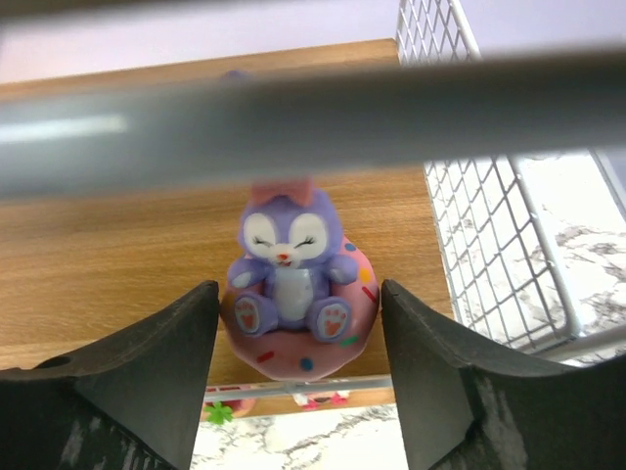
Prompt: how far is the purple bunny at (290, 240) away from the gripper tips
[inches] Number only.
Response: 1.3

